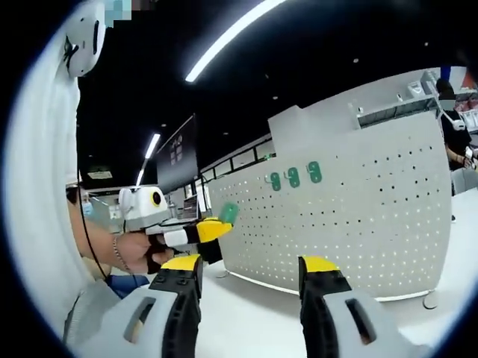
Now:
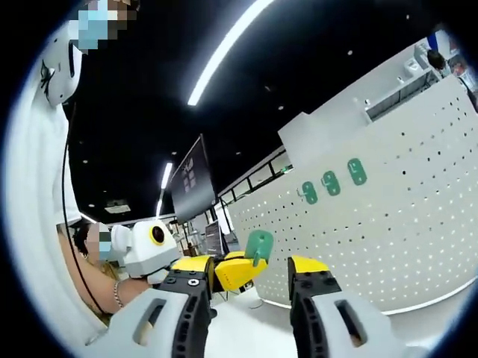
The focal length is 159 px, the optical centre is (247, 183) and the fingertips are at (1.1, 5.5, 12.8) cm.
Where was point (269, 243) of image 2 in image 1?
[235, 211]
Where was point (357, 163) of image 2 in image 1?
[315, 165]
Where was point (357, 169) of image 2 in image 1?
[314, 170]
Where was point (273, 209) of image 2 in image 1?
[246, 190]
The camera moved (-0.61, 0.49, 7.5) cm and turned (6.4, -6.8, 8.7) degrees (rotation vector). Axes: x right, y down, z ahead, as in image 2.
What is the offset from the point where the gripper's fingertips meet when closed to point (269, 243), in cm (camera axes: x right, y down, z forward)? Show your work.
Same point in image 1: (235, 211)
Lens distortion: too large to triangulate
Depth ≈ 15.9 cm
Right of the camera ≈ 2.4 cm
Down from the camera ≈ 6.4 cm
From the fingertips = (right, down, depth) - fingertips = (2.4, 6.4, 15.9) - (1.1, 5.5, 12.8) = (1.3, 0.9, 3.1) cm
If I closed now, would that point be between the fingertips? no
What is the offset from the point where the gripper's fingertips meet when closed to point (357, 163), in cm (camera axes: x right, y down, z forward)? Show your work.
Same point in image 1: (315, 165)
Lens distortion: too large to triangulate
Depth ≈ 21.1 cm
Right of the camera ≈ 17.9 cm
Down from the camera ≈ -3.2 cm
From the fingertips = (right, down, depth) - fingertips = (17.9, -3.2, 21.1) - (1.1, 5.5, 12.8) = (16.8, -8.7, 8.3) cm
If I closed now, would that point be between the fingertips? no
